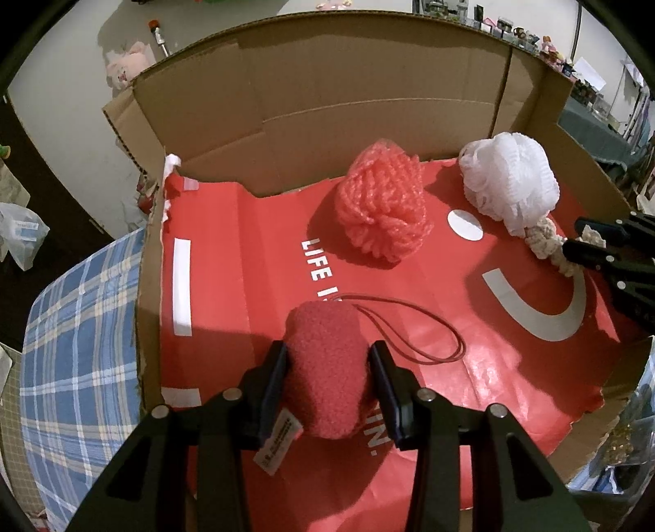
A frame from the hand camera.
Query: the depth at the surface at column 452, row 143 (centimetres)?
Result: 18.8cm or so.
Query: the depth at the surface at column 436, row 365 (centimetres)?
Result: 12.8cm or so.
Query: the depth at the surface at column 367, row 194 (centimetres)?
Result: 12.7cm or so.
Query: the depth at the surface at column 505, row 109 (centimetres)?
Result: 15.1cm or so.
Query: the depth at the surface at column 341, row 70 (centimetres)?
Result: 11.5cm or so.
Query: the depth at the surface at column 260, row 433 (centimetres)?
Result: 6.5cm or so.
